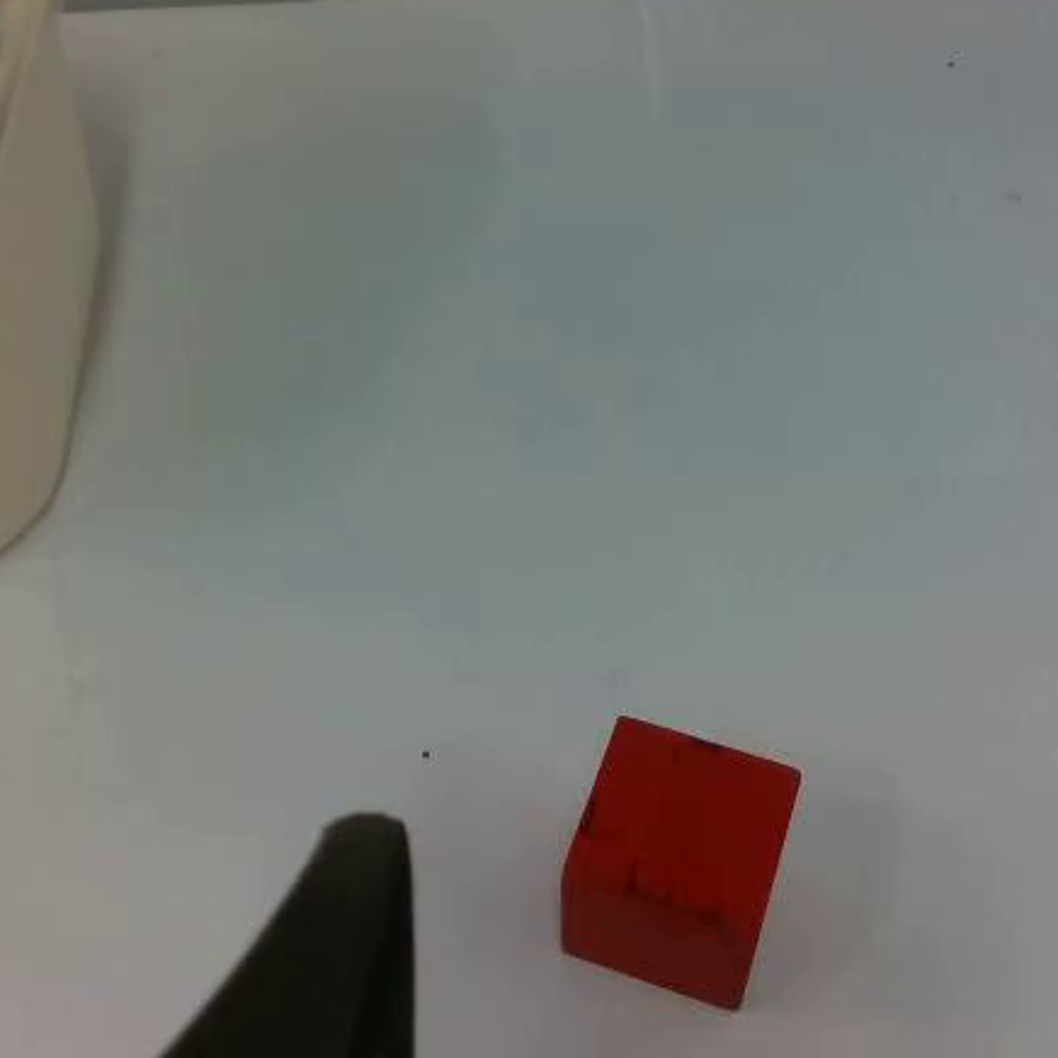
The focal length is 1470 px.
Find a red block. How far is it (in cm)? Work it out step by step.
Location: (675, 852)
Opposite edges: (640, 976), (710, 744)
Span in pixels = √((710 − 640)² + (976 − 744)²) = 242 px
Physical span ≈ 6.5 cm
Depth = focal length × physical span / span in pixels = 1470 × 6.5 / 242 = 39.5 cm
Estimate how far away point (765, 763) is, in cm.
37.3
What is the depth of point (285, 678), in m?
0.463
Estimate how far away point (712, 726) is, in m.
0.443
